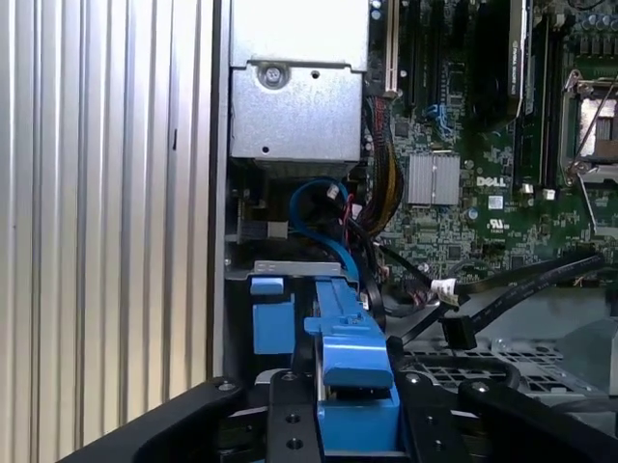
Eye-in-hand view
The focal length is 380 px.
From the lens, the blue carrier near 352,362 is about 105 mm away.
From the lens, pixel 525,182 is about 317 mm away.
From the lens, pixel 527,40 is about 256 mm away.
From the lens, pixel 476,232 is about 334 mm away.
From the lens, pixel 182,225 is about 348 mm away.
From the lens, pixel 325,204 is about 264 mm away.
